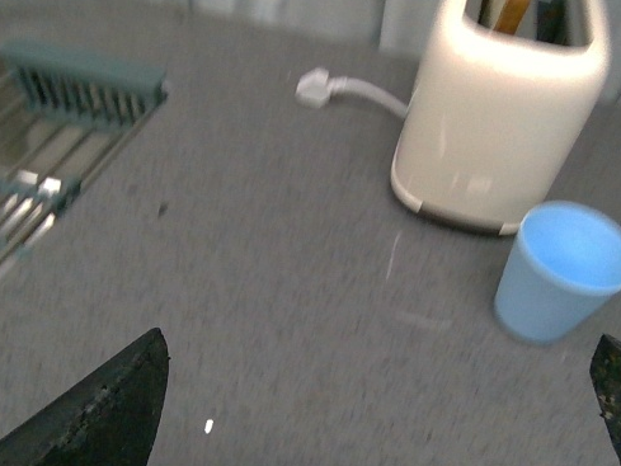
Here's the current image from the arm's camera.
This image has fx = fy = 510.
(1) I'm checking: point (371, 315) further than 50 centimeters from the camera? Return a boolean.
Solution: False
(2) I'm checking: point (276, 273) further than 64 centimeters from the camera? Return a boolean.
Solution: False
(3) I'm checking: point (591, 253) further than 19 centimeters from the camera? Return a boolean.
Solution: True
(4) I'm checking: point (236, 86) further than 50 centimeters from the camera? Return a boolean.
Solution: True
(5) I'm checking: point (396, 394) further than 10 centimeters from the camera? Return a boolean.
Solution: True
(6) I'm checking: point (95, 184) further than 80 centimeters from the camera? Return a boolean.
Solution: False
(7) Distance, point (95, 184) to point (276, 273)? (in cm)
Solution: 19.8
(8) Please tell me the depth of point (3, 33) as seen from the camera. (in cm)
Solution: 66.4
